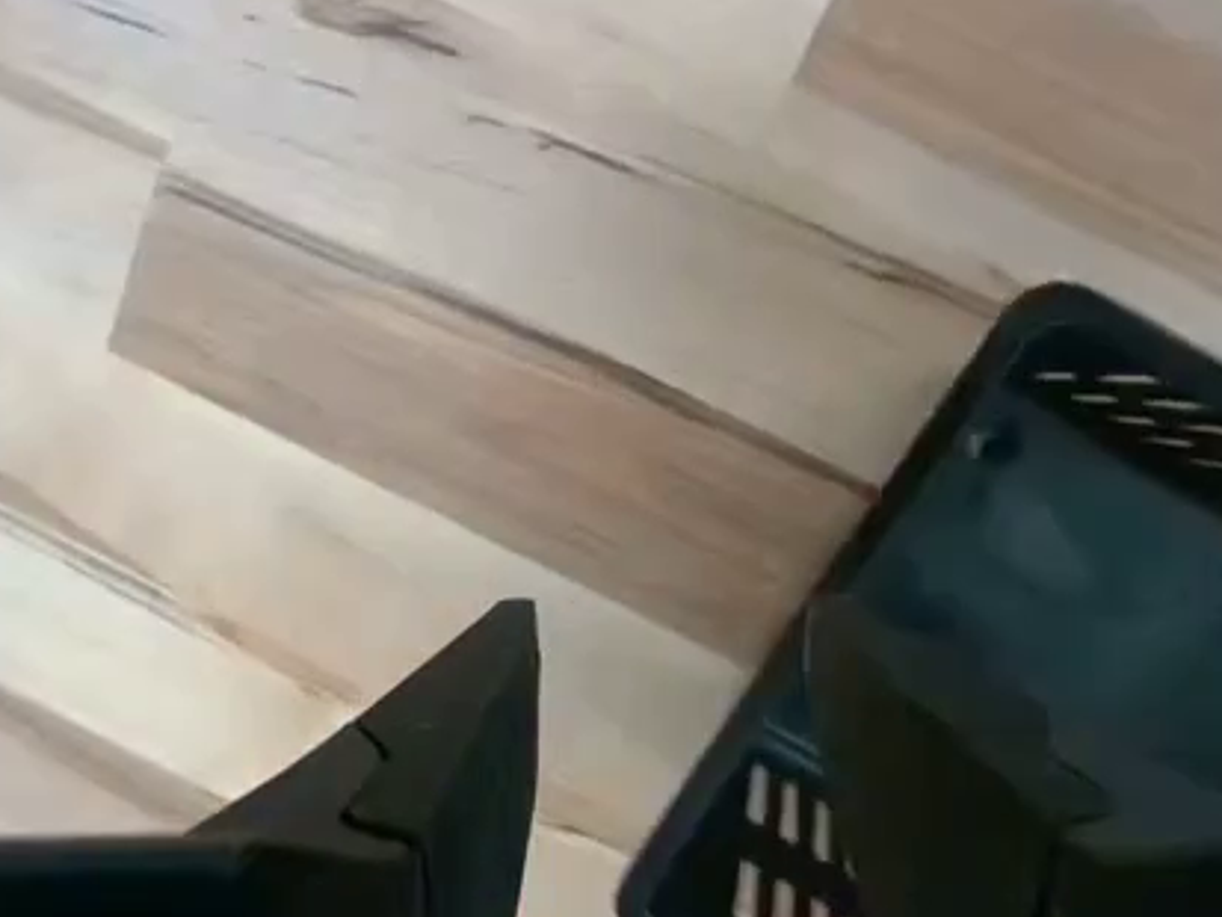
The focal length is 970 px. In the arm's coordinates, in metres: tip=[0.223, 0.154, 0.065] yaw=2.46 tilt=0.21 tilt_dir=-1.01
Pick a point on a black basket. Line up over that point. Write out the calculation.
Black basket: at (1167, 649)
Spot straight below the gripper: (732, 463)
Error right in the image: about 0.080 m
Error up in the image: about -0.030 m
Image right, in the arm's axes = (cos(yaw), sin(yaw)) = (cos(2.46), sin(2.46)) = (-0.777, 0.630)
Image up, in the arm's axes = (-sin(yaw), cos(yaw)) = (-0.630, -0.777)
Move = error right * image right + error up * image up = 0.080 * (-0.777, 0.630) + (-0.030) * (-0.630, -0.777) = (-0.043, 0.074) m
Goal = tip + move = (0.223, 0.154) + (-0.043, 0.074) = (0.180, 0.228) m
Length of the move = sqrt((-0.043)^2 + 0.074^2) = 0.086 m
Lined up before moving (within 0.02 m)? 0.086 >= 0.02, so no
